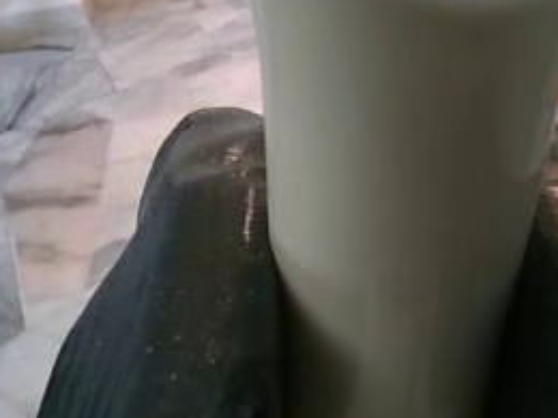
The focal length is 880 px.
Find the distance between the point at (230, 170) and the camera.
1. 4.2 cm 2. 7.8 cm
2
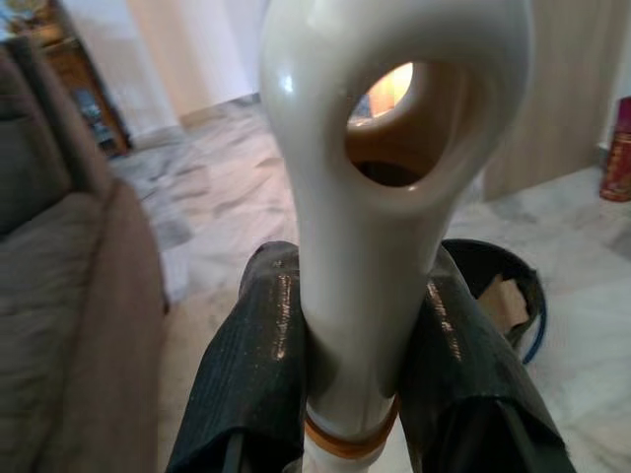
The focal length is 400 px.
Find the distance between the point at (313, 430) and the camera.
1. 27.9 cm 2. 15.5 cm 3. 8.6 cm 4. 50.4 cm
3
